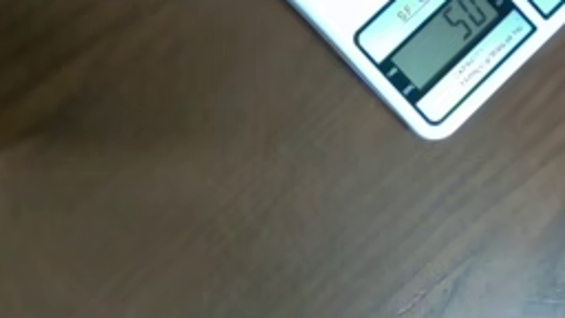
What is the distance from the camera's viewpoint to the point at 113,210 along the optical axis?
33.6 cm

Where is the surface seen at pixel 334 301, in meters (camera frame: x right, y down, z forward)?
(0.024, 0.064, 0.328)

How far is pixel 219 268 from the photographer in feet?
1.087

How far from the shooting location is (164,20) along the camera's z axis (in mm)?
344

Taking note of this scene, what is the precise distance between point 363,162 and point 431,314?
0.250 feet

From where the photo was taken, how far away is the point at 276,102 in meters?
0.338

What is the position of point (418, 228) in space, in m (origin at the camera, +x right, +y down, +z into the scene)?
(0.063, 0.032, 0.329)

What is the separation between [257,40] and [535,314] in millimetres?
182

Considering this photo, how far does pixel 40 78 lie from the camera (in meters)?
0.343

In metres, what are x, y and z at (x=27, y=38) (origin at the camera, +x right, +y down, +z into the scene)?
(-0.118, -0.057, 0.346)

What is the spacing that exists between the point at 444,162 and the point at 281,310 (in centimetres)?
10.1

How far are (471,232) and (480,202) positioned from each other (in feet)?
0.049

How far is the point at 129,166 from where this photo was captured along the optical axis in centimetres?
33.8

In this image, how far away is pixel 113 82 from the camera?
1.121 ft

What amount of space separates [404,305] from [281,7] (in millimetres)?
151

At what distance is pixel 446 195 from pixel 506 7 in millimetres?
91

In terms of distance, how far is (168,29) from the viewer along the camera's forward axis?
34.3 centimetres

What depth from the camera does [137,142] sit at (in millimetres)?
339
